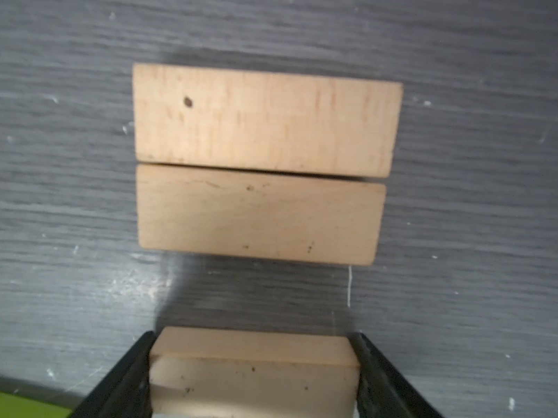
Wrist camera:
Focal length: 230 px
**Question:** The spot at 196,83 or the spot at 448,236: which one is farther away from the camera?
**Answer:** the spot at 448,236

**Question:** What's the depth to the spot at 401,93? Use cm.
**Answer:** 7 cm

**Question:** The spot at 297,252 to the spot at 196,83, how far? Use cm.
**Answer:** 5 cm

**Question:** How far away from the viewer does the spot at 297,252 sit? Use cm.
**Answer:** 7 cm

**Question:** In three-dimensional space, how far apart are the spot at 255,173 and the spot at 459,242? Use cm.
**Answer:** 8 cm

